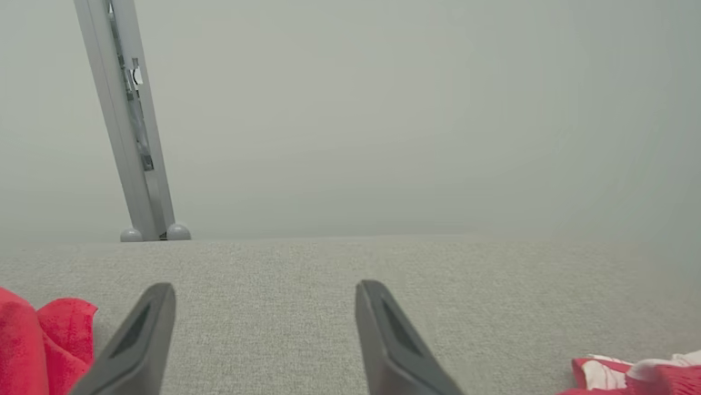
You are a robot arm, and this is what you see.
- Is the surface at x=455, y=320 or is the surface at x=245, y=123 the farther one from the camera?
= surface at x=245, y=123
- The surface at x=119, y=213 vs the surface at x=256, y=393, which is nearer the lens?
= surface at x=256, y=393
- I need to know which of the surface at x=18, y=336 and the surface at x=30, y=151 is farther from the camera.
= surface at x=30, y=151
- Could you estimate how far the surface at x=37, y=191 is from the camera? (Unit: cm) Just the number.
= 65.0
